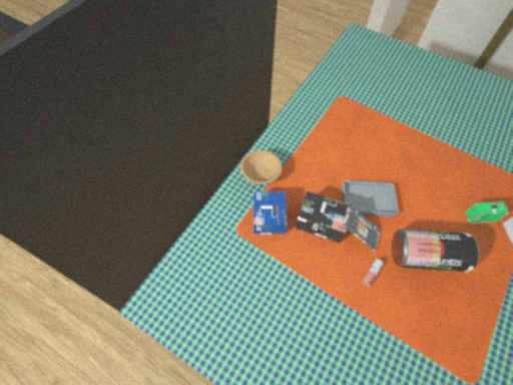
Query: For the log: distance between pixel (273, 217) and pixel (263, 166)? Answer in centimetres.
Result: 13.5
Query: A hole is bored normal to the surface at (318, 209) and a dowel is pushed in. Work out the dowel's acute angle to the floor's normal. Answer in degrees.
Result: 0
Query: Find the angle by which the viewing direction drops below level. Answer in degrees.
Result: 59
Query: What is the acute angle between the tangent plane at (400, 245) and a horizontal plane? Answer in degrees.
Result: 88
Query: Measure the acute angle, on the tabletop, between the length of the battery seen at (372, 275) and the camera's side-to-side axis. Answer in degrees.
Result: 51
